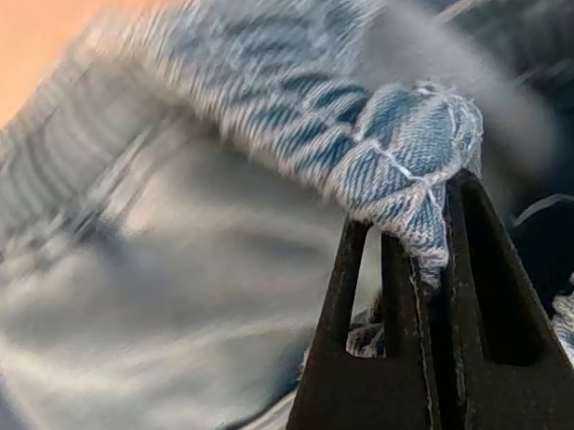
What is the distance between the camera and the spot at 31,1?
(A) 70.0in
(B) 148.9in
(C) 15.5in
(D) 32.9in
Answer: (D)
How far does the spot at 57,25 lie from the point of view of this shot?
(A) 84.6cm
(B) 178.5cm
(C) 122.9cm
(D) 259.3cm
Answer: (A)
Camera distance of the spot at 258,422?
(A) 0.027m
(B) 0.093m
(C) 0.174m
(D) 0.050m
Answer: (C)
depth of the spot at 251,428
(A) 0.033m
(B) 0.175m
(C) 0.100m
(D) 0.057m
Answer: (B)
